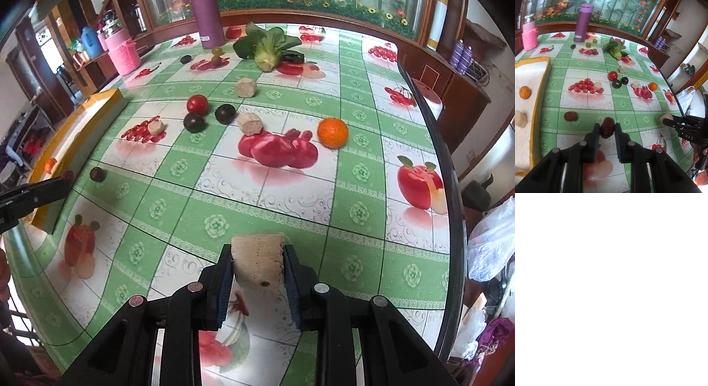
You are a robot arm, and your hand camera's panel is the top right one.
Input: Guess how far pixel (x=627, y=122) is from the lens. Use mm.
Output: Approx. 220 millimeters.
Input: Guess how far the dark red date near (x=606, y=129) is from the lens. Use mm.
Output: Approx. 110 millimeters.
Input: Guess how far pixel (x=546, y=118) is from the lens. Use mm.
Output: Approx. 154 millimeters.
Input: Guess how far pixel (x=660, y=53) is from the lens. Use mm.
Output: Approx. 1244 millimeters.
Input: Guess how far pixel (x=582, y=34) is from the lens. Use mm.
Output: Approx. 364 millimeters.
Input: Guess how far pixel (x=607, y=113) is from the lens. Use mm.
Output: Approx. 216 millimeters.
